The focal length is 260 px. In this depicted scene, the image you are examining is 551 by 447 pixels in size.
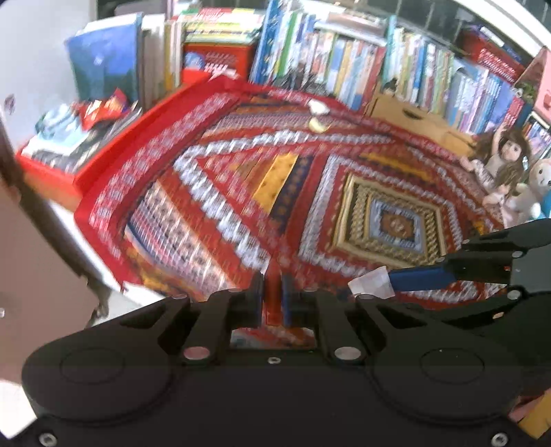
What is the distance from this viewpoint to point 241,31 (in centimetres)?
56.9

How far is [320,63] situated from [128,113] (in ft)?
1.73

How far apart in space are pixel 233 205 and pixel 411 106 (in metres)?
0.61

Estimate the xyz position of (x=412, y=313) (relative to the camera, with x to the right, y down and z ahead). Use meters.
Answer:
(0.048, 0.033, 0.075)

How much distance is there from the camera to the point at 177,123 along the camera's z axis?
491mm

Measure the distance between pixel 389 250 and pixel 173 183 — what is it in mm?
371

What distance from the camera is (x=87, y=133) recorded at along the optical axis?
40.1 centimetres

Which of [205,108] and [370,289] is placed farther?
[205,108]

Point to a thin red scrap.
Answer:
(273, 292)

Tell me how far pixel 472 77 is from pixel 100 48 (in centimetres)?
96.2

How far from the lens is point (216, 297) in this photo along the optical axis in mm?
93

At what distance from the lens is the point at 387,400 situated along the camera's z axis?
0.04 meters

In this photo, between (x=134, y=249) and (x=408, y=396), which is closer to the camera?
(x=408, y=396)

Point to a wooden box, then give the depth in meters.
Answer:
(406,113), 0.632 meters

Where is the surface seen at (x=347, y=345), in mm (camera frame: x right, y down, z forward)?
(20, 35, 61)

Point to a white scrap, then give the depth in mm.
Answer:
(319, 107), 636 mm

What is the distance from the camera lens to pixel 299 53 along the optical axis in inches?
24.58

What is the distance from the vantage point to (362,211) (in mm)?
429

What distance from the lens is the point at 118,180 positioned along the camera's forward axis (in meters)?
0.37

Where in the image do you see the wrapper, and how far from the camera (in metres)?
(370,285), 0.174 metres

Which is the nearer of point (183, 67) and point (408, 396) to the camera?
point (408, 396)
